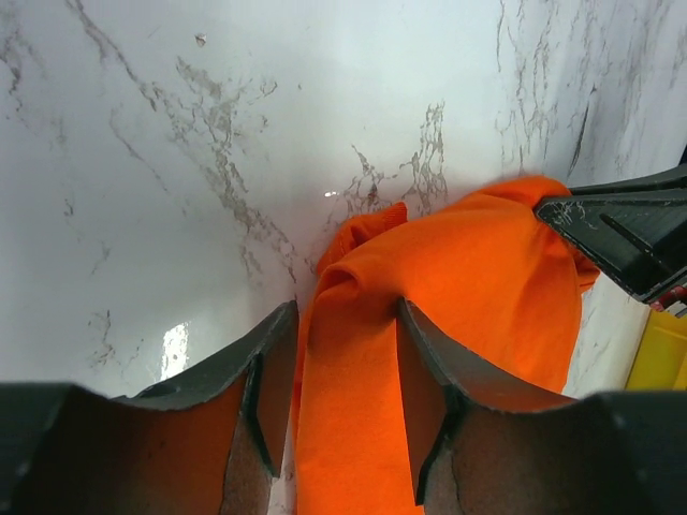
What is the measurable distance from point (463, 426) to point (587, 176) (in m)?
0.314

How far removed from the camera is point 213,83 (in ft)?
0.428

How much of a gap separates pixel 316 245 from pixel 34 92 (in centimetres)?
10.1

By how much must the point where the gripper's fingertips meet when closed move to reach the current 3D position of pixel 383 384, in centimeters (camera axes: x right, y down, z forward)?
(1.5, 3.0, 1.5)

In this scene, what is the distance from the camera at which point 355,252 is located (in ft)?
0.503

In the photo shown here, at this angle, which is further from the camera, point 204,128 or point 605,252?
point 605,252

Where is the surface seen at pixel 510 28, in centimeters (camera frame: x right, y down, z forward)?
(8.1, -11.7, 21.1)

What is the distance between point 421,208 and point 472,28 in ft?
0.285

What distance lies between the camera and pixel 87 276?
124mm

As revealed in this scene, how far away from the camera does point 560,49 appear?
0.245 m

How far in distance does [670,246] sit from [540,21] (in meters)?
0.146

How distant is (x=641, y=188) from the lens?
0.250m

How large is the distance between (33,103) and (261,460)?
0.339 feet

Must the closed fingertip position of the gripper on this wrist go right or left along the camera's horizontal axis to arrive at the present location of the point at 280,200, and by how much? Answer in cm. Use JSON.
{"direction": "left", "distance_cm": 2.4}

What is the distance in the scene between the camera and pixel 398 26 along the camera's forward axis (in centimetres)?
16.8

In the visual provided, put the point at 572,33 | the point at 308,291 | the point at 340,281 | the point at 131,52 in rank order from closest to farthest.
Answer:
the point at 131,52 < the point at 340,281 < the point at 308,291 < the point at 572,33

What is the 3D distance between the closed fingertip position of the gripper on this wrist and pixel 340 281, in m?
0.011

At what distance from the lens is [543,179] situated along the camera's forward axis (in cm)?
25.6

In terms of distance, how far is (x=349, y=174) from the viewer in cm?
17.3

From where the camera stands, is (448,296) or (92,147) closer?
(92,147)

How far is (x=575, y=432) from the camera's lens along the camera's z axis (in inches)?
1.44

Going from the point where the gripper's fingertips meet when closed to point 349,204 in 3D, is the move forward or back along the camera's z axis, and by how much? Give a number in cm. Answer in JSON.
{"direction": "forward", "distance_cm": 2.9}

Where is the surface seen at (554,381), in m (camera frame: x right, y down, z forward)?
(0.137, 0.082, 0.280)

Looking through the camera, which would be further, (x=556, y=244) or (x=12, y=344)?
(x=556, y=244)

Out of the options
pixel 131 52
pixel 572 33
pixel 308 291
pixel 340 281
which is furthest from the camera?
pixel 572 33

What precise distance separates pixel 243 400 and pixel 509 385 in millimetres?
49

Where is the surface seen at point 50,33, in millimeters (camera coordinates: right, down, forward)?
(-74, -56, 103)
